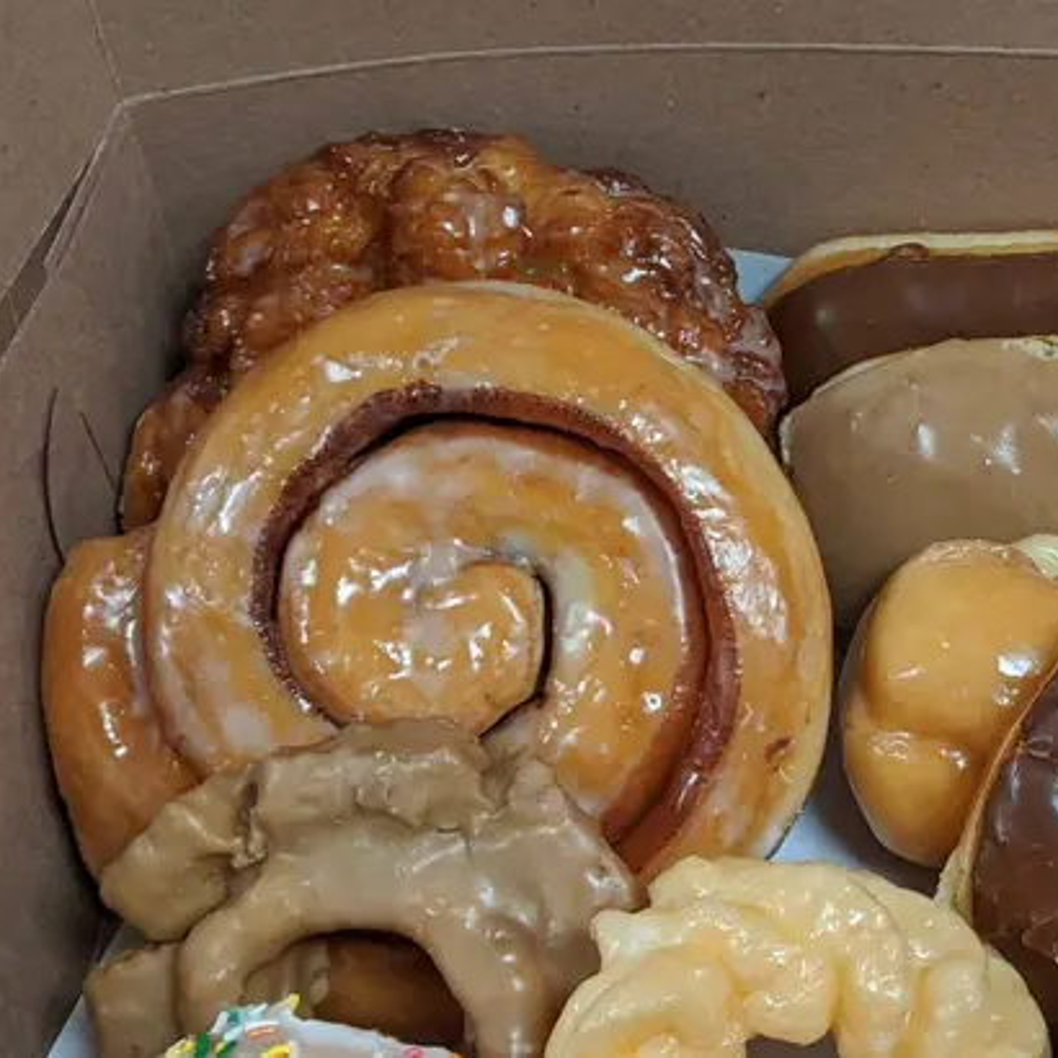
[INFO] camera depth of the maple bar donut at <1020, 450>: 59.7 cm.
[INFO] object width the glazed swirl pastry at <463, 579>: 13.1 cm.
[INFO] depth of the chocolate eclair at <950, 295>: 61.5 cm.
